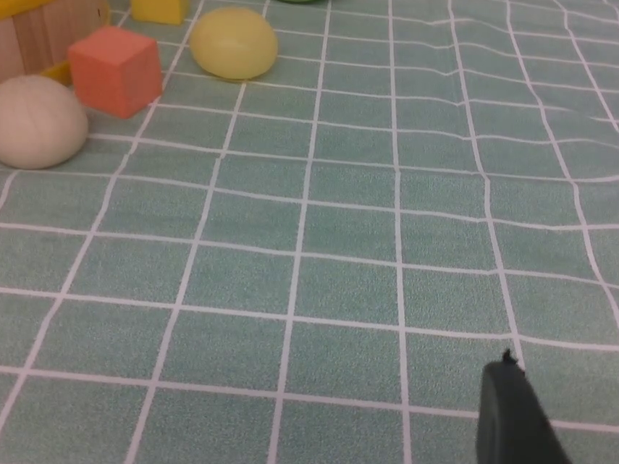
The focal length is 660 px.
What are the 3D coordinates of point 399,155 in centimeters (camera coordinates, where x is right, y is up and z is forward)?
(5.0, 4.2, 36.2)

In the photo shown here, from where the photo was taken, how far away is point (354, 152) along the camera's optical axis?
14.44 inches

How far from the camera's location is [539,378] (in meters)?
0.242

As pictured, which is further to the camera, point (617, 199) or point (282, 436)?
point (617, 199)

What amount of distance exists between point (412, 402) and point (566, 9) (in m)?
0.385

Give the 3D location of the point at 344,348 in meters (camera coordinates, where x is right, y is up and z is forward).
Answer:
(0.014, -0.046, 0.258)

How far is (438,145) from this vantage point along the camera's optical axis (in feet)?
1.199

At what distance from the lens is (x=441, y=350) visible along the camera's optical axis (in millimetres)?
255

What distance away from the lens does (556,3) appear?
1.676 ft

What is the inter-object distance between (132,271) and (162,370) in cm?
5.6

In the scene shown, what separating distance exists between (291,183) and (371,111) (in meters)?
0.086

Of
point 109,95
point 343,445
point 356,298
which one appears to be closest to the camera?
point 343,445

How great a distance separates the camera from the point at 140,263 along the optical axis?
0.936 ft

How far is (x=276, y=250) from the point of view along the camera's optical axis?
0.305 m

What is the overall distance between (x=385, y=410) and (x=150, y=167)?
18.0 centimetres

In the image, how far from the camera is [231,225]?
314mm

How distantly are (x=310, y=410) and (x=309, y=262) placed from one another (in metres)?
0.084

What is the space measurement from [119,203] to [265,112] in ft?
0.386

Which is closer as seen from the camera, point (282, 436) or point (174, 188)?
point (282, 436)

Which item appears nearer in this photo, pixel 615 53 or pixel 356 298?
pixel 356 298

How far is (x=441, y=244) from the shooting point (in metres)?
0.303

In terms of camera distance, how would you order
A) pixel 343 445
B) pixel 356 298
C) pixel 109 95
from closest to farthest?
pixel 343 445 < pixel 356 298 < pixel 109 95

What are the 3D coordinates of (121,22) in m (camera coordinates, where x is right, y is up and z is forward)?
(-0.131, 0.146, 0.467)
